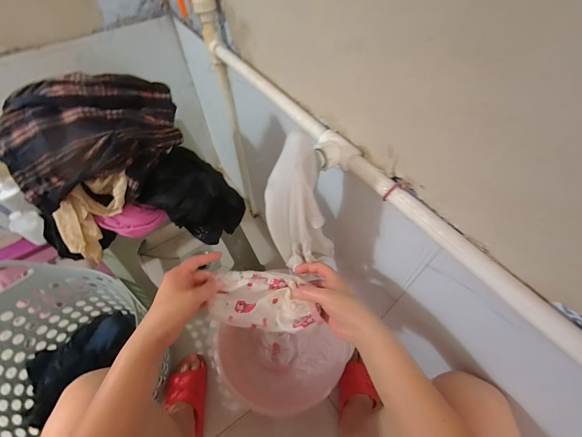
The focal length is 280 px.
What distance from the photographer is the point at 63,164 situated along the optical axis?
0.375 metres

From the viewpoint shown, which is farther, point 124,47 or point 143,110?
point 124,47

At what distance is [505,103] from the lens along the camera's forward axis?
0.378 metres

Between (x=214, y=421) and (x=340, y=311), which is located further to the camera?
(x=214, y=421)

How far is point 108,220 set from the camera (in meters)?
0.469

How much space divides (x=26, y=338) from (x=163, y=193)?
2.236 feet

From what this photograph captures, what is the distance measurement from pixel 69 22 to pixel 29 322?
78.2 cm

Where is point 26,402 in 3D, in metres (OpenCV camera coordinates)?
(-0.664, 0.462, 0.691)

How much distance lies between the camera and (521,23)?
13.52 inches

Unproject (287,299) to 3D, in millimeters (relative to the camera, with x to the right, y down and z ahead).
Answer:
(-6, 128, 436)

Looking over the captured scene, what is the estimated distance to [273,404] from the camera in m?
0.770

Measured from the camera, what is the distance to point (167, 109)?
431 millimetres

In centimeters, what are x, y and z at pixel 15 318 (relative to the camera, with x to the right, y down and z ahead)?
(-68.6, 24.9, 68.6)

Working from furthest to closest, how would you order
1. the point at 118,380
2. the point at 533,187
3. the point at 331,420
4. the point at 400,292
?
the point at 331,420 → the point at 400,292 → the point at 533,187 → the point at 118,380

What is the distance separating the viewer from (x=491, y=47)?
1.240 ft

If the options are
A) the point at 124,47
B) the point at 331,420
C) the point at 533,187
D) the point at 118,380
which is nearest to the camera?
the point at 118,380

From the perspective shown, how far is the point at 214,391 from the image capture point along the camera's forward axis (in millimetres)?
792

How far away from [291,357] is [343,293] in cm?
54.4

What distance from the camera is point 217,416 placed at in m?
0.761

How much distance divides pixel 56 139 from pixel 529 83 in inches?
24.29

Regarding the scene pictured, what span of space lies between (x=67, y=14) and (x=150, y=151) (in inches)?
24.57

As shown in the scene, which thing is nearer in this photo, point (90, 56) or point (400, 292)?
point (400, 292)

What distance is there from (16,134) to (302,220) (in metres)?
0.396
